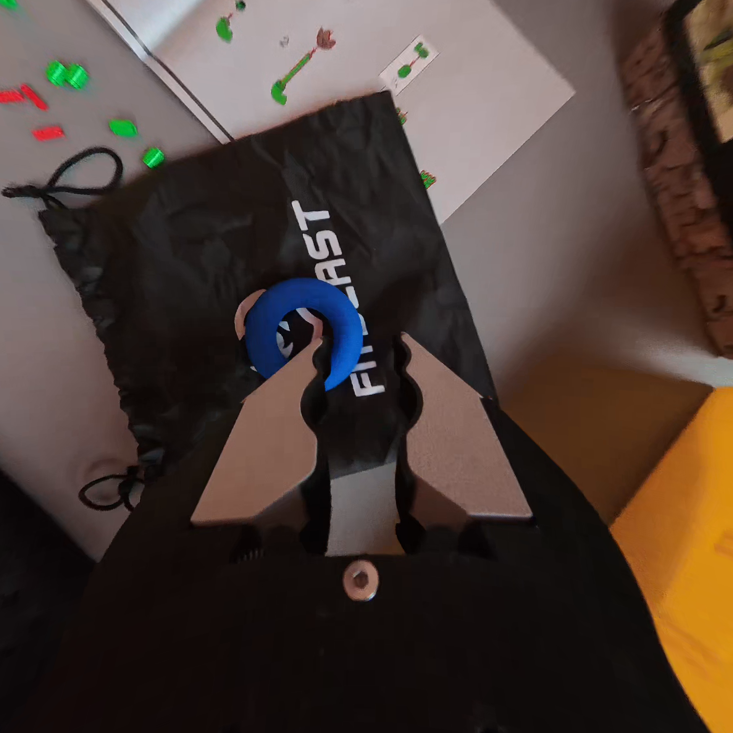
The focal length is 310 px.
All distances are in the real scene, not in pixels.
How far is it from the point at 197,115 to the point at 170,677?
249mm

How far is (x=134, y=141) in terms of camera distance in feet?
0.609

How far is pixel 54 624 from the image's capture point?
6.82 inches

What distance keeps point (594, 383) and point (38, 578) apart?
1.136 ft

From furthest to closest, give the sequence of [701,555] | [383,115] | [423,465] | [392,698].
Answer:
1. [383,115]
2. [701,555]
3. [423,465]
4. [392,698]

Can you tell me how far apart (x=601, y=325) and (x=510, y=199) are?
0.096 m

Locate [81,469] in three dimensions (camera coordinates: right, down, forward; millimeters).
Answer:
(-177, 63, 190)

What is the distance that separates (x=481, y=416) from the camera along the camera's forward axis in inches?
3.49

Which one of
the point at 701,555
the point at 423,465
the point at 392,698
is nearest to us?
the point at 392,698

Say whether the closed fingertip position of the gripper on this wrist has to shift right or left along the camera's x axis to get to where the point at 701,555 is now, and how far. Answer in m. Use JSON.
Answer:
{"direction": "right", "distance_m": 0.155}

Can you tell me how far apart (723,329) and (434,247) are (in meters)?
0.177

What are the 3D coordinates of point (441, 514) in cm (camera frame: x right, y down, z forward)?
(1.6, 3.2, 6.7)

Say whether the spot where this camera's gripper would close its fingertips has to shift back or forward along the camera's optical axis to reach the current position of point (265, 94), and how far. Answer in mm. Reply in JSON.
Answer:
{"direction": "forward", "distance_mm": 31}

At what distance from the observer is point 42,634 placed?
0.173 meters

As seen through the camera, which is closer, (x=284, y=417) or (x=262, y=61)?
(x=284, y=417)

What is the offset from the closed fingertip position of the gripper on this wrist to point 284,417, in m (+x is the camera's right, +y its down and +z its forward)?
(-0.022, 0.028, -0.064)

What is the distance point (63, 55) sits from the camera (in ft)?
0.603

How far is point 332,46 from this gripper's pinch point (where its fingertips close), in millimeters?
181

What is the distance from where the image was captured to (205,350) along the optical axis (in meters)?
0.173

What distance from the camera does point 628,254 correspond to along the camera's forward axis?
0.190 meters

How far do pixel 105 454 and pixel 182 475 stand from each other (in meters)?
0.170

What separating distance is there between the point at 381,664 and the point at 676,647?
6.84 inches

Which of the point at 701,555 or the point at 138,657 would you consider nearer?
the point at 138,657

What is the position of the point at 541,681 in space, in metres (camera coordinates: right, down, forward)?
(0.023, 0.041, 0.040)

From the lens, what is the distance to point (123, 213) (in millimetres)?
171

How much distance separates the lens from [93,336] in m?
0.189

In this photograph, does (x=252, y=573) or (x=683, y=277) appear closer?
(x=252, y=573)
